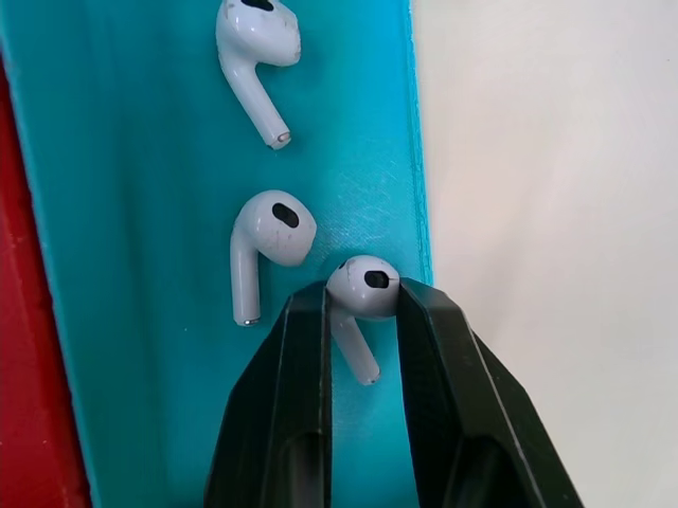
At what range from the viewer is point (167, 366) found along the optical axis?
0.104 metres

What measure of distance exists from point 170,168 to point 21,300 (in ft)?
0.143

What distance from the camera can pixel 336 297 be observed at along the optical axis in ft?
0.315

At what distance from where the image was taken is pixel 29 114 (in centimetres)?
6.6

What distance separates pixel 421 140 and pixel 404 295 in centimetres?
4.7

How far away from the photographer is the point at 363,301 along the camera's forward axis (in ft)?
0.307

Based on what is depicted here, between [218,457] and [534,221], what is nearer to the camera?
[218,457]

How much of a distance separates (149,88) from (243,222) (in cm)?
3.9

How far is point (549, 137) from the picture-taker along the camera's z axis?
123 mm

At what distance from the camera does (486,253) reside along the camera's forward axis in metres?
0.124

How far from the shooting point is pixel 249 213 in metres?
0.089

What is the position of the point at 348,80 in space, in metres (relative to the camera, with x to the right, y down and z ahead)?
(0.004, -0.044, 0.106)

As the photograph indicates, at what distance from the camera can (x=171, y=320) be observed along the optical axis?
103 mm

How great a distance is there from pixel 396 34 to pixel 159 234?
79mm

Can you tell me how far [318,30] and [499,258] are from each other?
0.082 meters

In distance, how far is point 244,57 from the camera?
9.1 cm

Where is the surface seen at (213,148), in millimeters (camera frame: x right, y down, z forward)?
(-29, -25, 100)

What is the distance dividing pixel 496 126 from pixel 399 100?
0.031 metres

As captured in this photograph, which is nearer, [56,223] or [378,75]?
[56,223]

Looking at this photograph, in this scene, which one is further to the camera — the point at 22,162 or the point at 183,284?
the point at 183,284

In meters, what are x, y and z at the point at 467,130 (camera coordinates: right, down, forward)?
(0.038, -0.035, 0.118)
